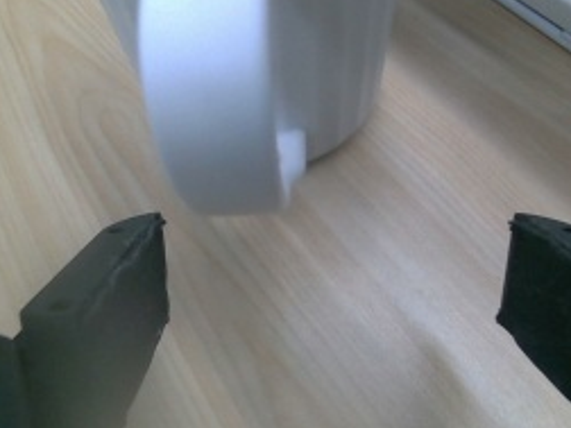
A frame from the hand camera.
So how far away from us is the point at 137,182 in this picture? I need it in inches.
About 6.5 inches

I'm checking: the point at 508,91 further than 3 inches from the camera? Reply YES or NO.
YES

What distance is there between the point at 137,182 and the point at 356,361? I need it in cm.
About 9.2 centimetres

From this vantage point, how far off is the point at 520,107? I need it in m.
About 0.169 metres

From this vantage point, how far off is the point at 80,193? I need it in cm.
About 16.6 centimetres

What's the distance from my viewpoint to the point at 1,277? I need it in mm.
About 153 millimetres

